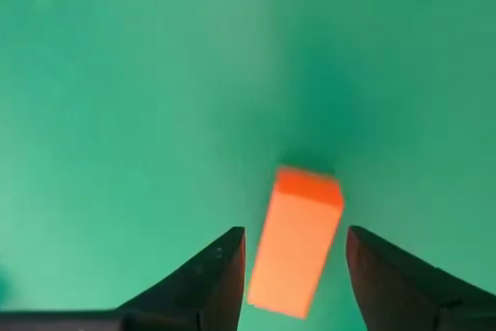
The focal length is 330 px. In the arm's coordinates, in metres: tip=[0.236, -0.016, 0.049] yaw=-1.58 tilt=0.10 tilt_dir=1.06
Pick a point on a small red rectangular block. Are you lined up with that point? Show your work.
Small red rectangular block: at (295, 241)
Where the gripper would land: (303, 222)
Gap right in the picture ≈ -0.003 m
Gap up in the picture ≈ -0.009 m
Picture right, in the arm's axes = (cos(yaw), sin(yaw)) = (cos(-1.58), sin(-1.58)) = (-0.009, -1.000)
Picture up, in the arm's axes = (-sin(yaw), cos(yaw)) = (1.000, -0.009)
Move = gap right · picture right + gap up · picture up = -0.003 · (-0.009, -1.000) + (-0.009) · (1.000, -0.009) = (-0.009, 0.003) m
New position = tip + move = (0.236, -0.016) + (-0.009, 0.003) = (0.227, -0.013) m
Length of the move = √((-0.009)² + 0.003²) = 0.009 m
Lined up (within 0.02 m)? 0.009 < 0.02, so yes
